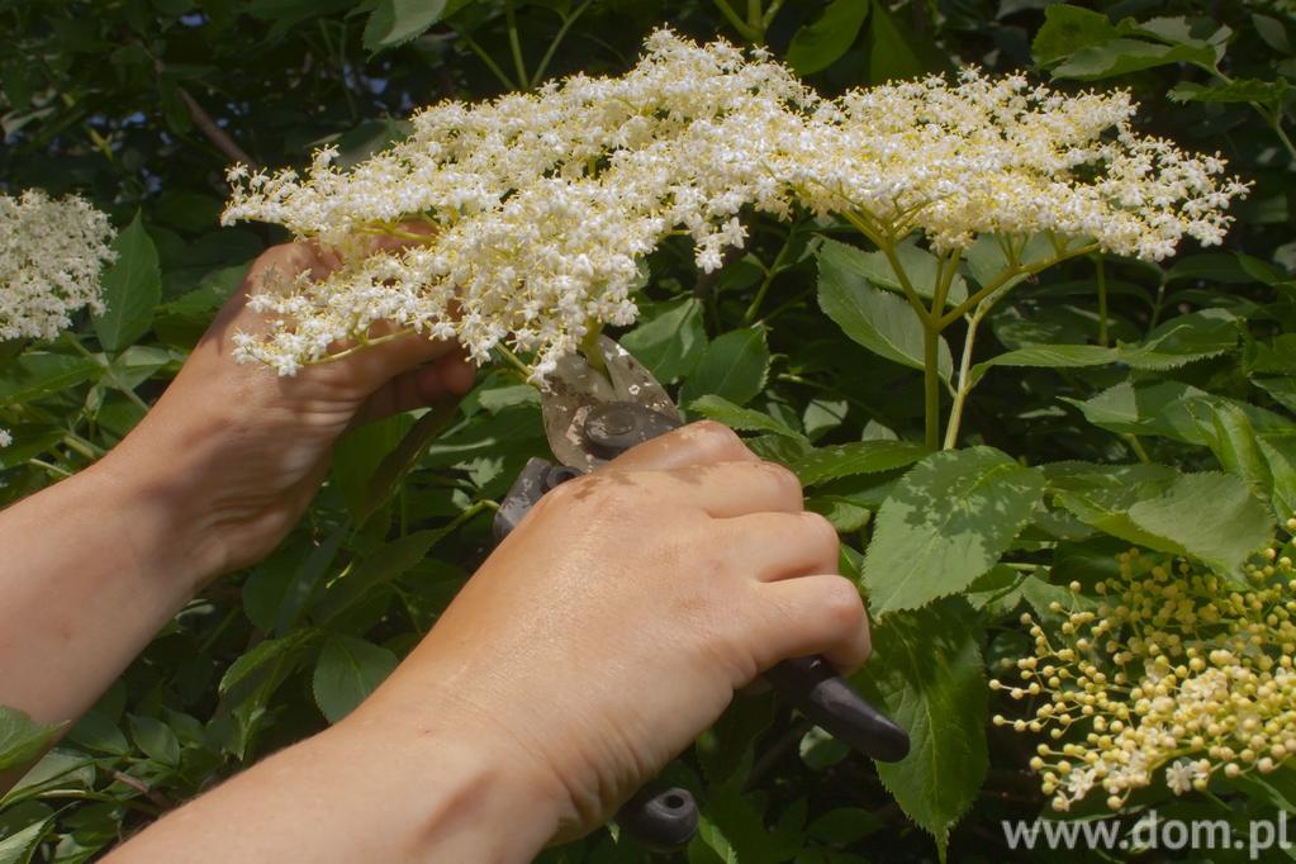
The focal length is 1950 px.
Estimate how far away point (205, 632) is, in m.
0.938
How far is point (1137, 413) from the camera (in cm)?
73.7
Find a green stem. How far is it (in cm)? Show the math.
Position in the image: (1006, 280)
Edge pixels: (938, 321), (1096, 243)
Apparent size = sqrt((1096 - 938)^2 + (321 - 243)^2) = 176 px
Actual size: about 6.6 cm
Depth = focal length * actual size / apparent size = 1950 * 6.6 / 176 = 73.1 cm
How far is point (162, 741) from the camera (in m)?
0.787
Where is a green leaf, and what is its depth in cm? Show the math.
Position in the image: (1185, 520)
Edge pixels: (1058, 502), (1271, 527)
Apparent size = sqrt((1271 - 1058)^2 + (527 - 502)^2) = 214 px
Actual size: about 6.9 cm
Depth = focal length * actual size / apparent size = 1950 * 6.9 / 214 = 62.9 cm
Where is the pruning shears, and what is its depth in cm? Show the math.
Position in the image: (603, 437)
Edge pixels: (560, 362), (879, 759)
Apparent size = sqrt((879 - 560)^2 + (759 - 362)^2) = 509 px
Actual size: about 18.5 cm
Depth = focal length * actual size / apparent size = 1950 * 18.5 / 509 = 70.9 cm
